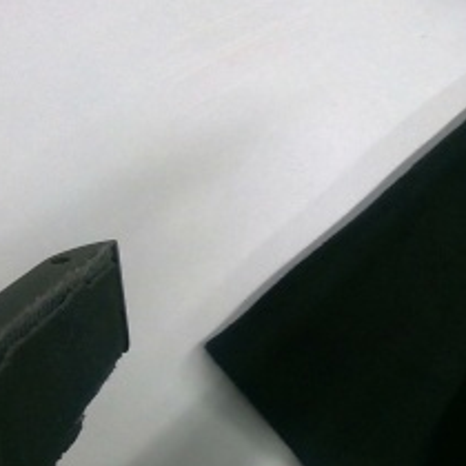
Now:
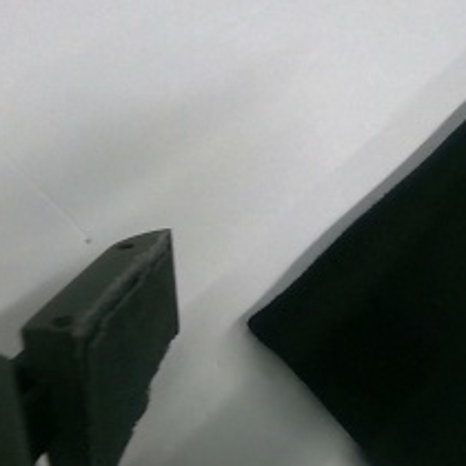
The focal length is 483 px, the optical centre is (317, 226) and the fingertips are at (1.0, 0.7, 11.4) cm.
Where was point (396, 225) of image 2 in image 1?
[331, 268]
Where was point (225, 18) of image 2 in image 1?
[198, 96]
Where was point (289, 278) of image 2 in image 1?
[241, 311]
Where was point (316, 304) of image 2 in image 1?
[262, 333]
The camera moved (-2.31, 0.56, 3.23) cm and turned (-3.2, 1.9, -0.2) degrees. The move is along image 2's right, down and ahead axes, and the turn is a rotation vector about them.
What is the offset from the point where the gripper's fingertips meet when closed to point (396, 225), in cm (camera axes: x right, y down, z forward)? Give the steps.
Match in image 1: (331, 268)
Lens distortion: small
Without the rotation = (331, 268) rotated by (3.2, -1.9, 0.2) degrees = (315, 241)
Disparity in x = 315 − 396 = -81 px
Pixels from centre = 315 − 317 = -2 px
Depth = (focal length × move right − pixels from centre × move ahead) / disparity = (483 × (-2.31) − (-2) × 3.23) / (-81) = (-1115.73 − (-6.46)) / (-81) = -1109.27 / (-81) = 13.7 cm
Right of the camera = (x − centre x) × depth / focal length = (396 − 317) × 13.7 / 483 = 2.2 cm
Down from the camera = (y − centre y) × depth / focal length = (225 − 226) × 13.7 / 483 = 0.0 cm
Offset = (right, down, depth) − fingertips = (2.2, 0.0, 13.7) − (1.0, 0.7, 11.4) = (1.2, -0.7, 2.3) cm
Is that point where the fingertips would close? no
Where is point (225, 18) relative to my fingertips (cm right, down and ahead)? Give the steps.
Match in image 1: (198, 96)
Lens distortion: small
Without the rotation = (198, 96) rotated by (3.2, -1.9, 0.2) degrees = (179, 65)
Disparity in y = 65 − 18 = 47 px
Pixels from centre = 65 − 226 = -161 px
Depth = (focal length × move down − pixels from centre × move ahead) / disparity = (483 × 0.56 − (-161) × 3.23) / 47 = (270.48 − (-520.03)) / 47 = 790.51 / 47 = 16.8 cm
Right of the camera = (x − centre x) × depth / focal length = (225 − 317) × 16.8 / 483 = -3.2 cm
Down from the camera = (y − centre y) × depth / focal length = (18 − 226) × 16.8 / 483 = -7.2 cm
Offset = (right, down, depth) − fingertips = (-3.2, -7.2, 16.8) − (1.0, 0.7, 11.4) = (-4.2, -7.9, 5.4) cm
Is that point where the fingertips would close? no
